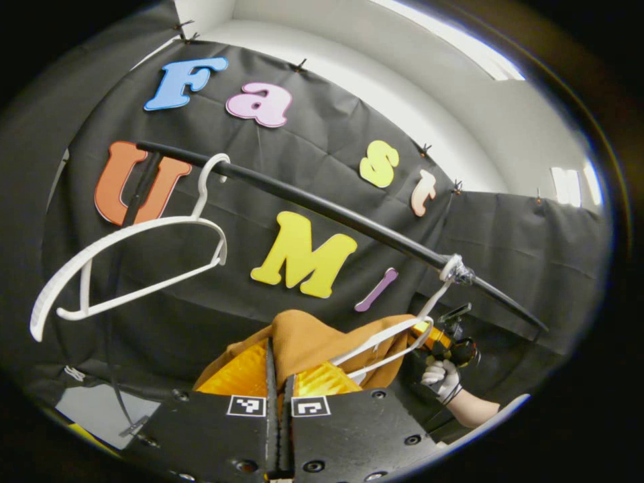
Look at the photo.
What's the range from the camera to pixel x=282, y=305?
71.9 cm
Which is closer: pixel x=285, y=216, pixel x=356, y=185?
pixel x=285, y=216
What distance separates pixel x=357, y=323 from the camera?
91.9 cm
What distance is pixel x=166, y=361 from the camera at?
55.1 cm
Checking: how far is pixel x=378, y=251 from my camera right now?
90.6 cm
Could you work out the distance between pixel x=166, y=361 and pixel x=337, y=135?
122.7 cm
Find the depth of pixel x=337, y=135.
73.6 cm
